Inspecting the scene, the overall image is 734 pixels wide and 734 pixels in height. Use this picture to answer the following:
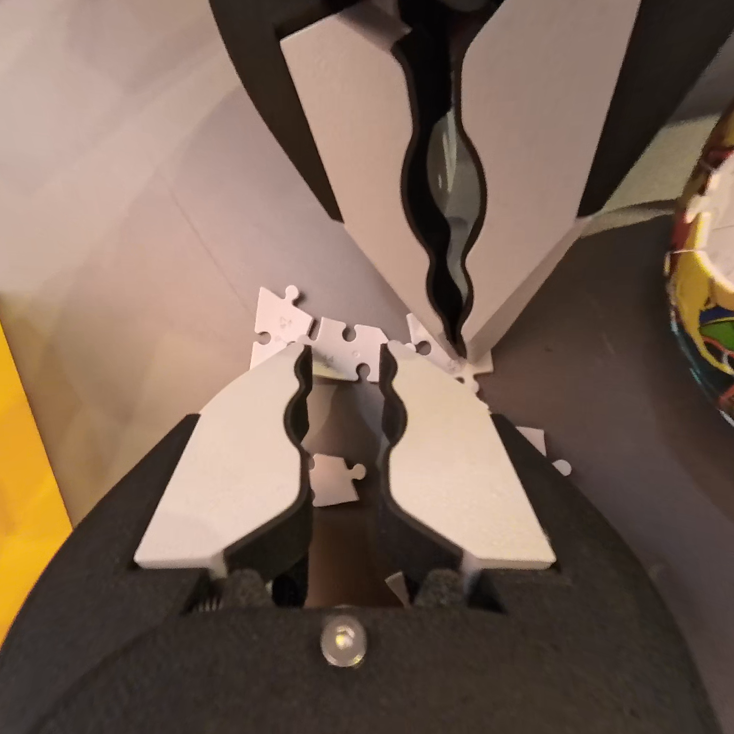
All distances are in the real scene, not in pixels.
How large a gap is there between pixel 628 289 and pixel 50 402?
243mm

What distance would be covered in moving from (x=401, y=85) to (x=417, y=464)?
0.250 feet

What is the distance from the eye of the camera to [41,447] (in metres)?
0.16

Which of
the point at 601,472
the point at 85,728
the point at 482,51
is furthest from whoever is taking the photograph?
the point at 601,472

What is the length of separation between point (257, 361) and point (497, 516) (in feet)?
0.37

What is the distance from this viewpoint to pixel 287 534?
6.8 centimetres

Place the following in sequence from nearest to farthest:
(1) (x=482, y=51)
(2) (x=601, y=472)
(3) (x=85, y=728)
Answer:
(3) (x=85, y=728)
(1) (x=482, y=51)
(2) (x=601, y=472)

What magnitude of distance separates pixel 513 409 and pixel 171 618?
4.91 inches

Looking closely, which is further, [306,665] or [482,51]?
[482,51]

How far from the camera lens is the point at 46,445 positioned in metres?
0.16

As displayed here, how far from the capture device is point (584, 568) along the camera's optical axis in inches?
2.44

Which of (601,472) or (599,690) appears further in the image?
(601,472)

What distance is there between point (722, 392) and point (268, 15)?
127 mm

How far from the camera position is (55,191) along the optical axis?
17.4 centimetres

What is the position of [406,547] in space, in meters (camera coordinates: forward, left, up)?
(0.070, -0.007, -0.034)

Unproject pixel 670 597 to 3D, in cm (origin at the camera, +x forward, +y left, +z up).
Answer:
(13.2, -10.2, -7.9)

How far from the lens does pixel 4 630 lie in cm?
11.4

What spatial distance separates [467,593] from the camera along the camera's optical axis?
6.5cm

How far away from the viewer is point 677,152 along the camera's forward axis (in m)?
0.15

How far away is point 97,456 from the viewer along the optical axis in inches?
6.24

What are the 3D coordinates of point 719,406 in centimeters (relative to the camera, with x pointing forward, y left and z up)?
(10.2, -9.0, -1.1)

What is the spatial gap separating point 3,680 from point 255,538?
0.04 meters
